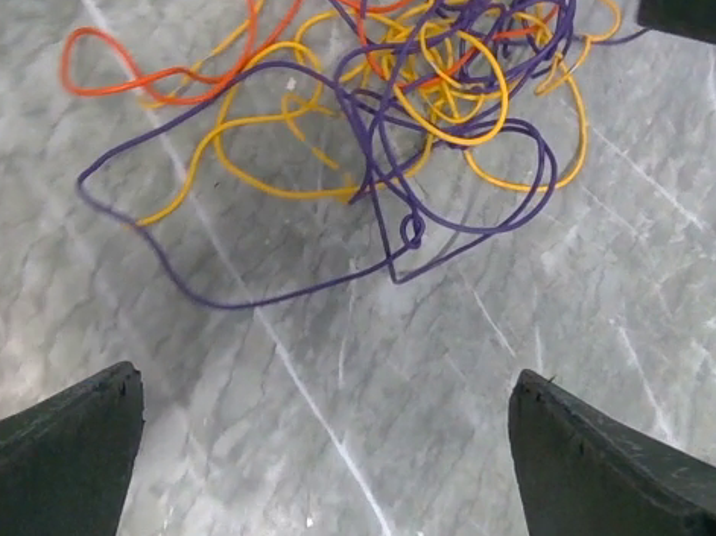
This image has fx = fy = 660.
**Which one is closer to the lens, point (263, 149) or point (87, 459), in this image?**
Point (87, 459) is nearer.

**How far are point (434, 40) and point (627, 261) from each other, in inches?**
Close to 4.8 inches.

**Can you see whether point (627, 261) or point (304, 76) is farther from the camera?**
Point (627, 261) is the farther one.

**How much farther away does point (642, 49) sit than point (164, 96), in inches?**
Estimated 2.3 inches.

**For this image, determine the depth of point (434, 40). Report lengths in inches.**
It's about 9.6 inches away.

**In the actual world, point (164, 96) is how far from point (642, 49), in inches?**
approx 7.7 inches

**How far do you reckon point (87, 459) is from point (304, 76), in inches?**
Straight line: 6.4 inches.

